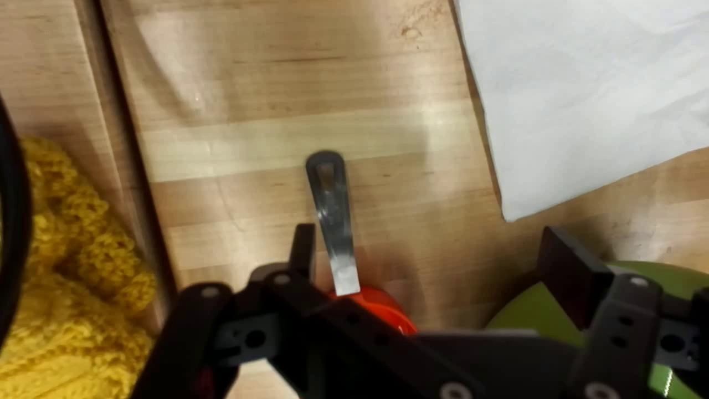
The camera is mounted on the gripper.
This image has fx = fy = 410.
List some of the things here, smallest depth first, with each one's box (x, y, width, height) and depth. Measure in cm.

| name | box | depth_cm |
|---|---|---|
| yellow knitted cloth | [0, 139, 155, 260] | 17.0 |
| green bowl | [487, 262, 222, 137] | 20.7 |
| metal utensil | [306, 151, 55, 145] | 21.7 |
| orange cup | [344, 287, 73, 48] | 22.0 |
| white paper napkin | [456, 0, 253, 221] | 22.7 |

